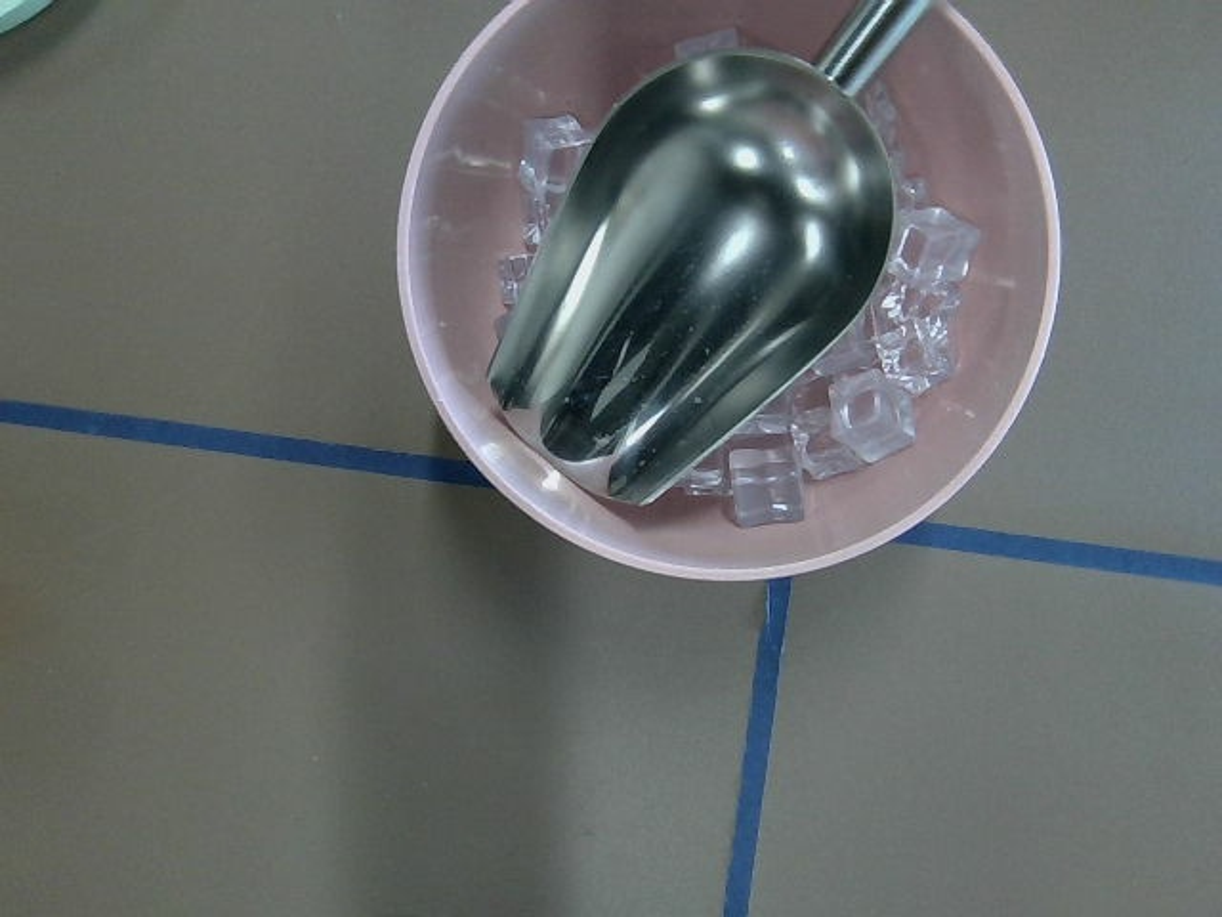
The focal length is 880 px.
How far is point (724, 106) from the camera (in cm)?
26.5
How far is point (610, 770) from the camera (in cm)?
36.3
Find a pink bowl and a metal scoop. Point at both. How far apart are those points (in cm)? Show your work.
Pink bowl: pixel (548, 56), depth ~ 29.8 cm
Metal scoop: pixel (715, 247), depth ~ 27.7 cm
Gap in the image plane ~ 8.8 cm
Depth gap = 29.8 - 27.7 = 2.1 cm
Total distance = sqrt(gap in the image plane**2 + depth gap**2) = sqrt(8.8**2 + 2.1**2) = 9.0 cm
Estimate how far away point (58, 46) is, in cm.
37.2
